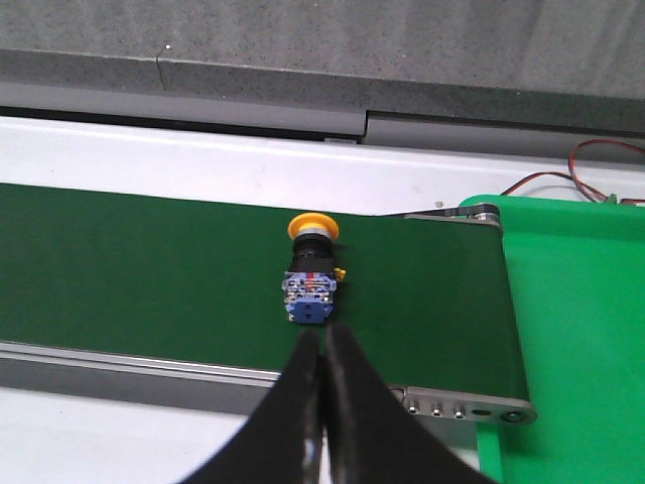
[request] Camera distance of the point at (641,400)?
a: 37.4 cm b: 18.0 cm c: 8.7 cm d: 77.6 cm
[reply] a
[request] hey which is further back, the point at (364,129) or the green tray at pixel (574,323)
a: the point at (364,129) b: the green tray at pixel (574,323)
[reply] a
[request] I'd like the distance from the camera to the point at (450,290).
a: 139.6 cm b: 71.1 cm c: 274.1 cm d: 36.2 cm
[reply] d
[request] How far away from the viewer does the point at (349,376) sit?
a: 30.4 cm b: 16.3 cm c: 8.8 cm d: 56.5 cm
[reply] c
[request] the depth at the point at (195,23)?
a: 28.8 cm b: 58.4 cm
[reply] b
